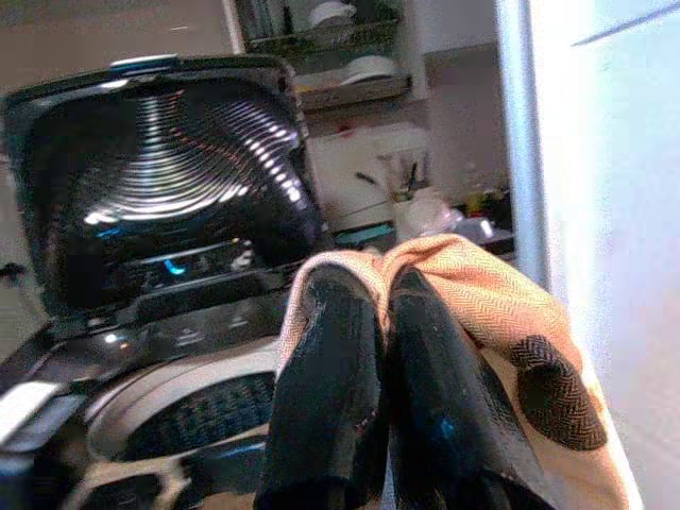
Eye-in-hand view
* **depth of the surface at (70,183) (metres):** 0.673
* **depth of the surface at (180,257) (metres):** 0.718
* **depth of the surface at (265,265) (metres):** 0.745
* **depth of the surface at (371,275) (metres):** 0.088
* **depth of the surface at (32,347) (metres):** 0.625
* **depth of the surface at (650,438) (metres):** 0.288
